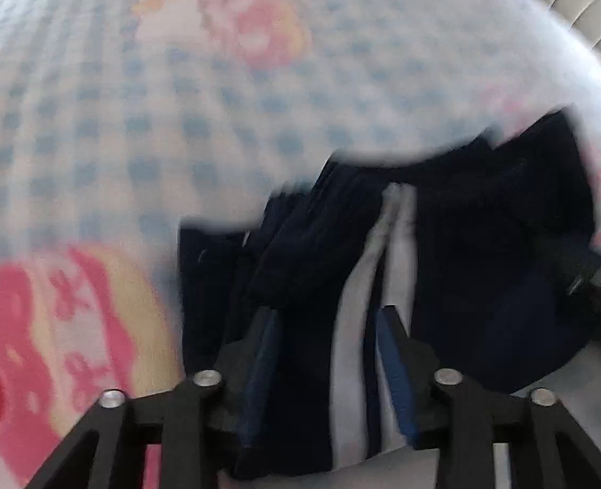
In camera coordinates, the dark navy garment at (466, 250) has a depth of 135 millimeters.
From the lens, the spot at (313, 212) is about 128 millimeters away.
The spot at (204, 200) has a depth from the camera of 142 millimeters.
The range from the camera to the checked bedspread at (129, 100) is 157 millimeters.
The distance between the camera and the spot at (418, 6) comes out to 228 millimeters.
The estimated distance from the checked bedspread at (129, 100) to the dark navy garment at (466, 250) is 193 millimeters.
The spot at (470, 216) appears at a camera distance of 136 millimeters.
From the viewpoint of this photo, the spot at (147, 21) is 191 millimeters away.
